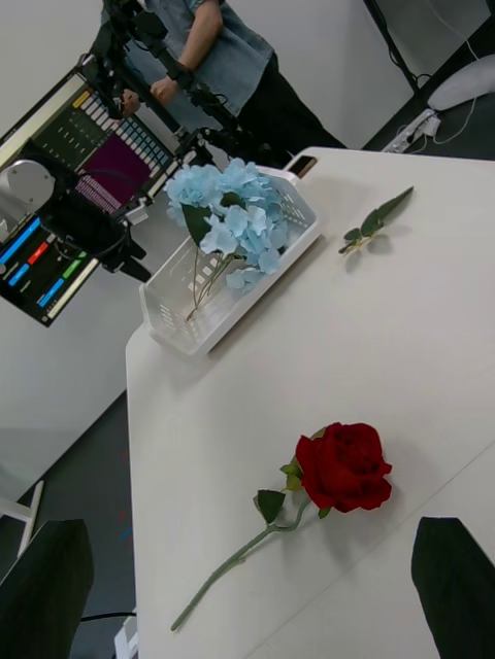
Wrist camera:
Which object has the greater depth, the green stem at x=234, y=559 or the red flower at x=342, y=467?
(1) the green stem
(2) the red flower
(1) the green stem
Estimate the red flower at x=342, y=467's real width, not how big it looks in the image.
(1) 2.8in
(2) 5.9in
(1) 2.8in
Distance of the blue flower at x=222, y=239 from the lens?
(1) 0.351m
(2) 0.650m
(2) 0.650m
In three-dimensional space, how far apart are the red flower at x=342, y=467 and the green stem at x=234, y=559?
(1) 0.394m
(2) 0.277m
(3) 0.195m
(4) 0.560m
(3) 0.195m
